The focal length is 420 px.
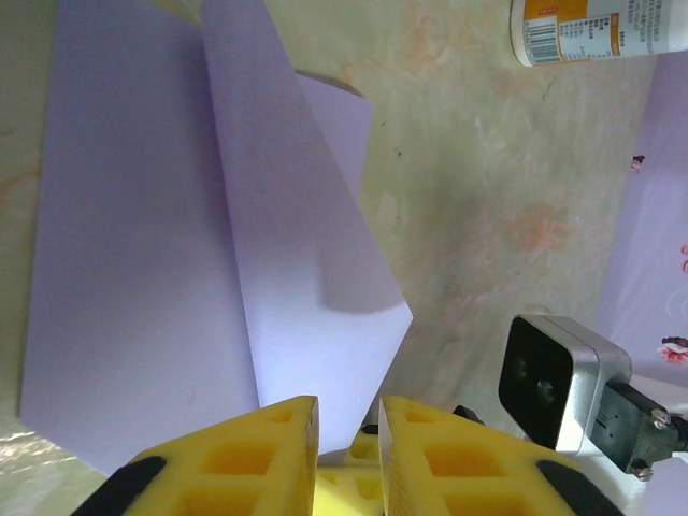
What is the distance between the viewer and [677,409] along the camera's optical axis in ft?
0.436

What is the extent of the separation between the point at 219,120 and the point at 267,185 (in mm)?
20

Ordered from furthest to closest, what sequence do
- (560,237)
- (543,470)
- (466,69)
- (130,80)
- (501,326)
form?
1. (560,237)
2. (501,326)
3. (466,69)
4. (130,80)
5. (543,470)

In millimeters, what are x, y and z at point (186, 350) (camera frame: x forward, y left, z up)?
(124, 46, -27)

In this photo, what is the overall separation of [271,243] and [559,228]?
0.333 metres

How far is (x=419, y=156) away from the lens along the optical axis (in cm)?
19.4

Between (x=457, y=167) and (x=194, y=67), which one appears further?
(x=457, y=167)

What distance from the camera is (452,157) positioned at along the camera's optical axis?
215mm

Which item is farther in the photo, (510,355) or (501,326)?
(501,326)

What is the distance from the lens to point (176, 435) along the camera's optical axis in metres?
0.126

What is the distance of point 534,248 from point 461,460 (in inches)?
11.76

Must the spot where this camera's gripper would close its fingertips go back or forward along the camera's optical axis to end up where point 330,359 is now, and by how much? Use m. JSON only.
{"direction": "forward", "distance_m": 0.039}

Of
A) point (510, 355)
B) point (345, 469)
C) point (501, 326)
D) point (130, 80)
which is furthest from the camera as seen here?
point (501, 326)

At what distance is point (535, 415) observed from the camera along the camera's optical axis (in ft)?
0.519

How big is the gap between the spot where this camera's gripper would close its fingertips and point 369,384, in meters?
0.046

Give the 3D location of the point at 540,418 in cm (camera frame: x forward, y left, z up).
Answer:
(15.5, -7.3, -6.0)

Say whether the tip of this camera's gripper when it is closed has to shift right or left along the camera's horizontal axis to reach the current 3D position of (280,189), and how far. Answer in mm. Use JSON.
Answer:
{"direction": "left", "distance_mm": 19}

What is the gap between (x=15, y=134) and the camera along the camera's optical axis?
3.37 inches

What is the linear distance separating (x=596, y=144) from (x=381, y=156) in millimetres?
348

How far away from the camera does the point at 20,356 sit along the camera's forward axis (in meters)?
0.093

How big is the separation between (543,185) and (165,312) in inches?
11.77

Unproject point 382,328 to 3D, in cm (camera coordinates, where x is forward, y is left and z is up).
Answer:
(13.2, -1.2, -2.2)

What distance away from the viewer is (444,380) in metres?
0.257

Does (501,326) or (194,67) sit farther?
(501,326)

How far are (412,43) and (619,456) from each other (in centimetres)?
16.9

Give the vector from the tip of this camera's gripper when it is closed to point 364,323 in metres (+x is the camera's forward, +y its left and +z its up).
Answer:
(0.035, -0.005, 0.010)

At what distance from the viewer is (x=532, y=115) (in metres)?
0.284
